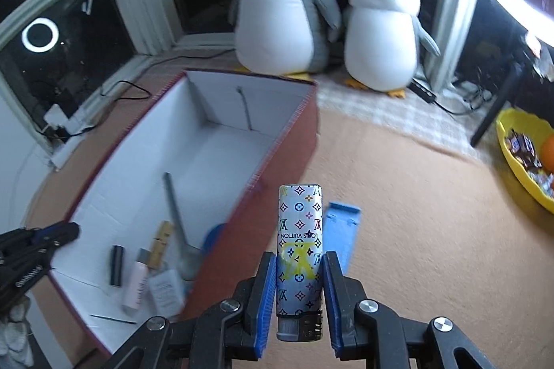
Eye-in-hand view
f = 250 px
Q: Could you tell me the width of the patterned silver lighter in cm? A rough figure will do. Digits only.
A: 2
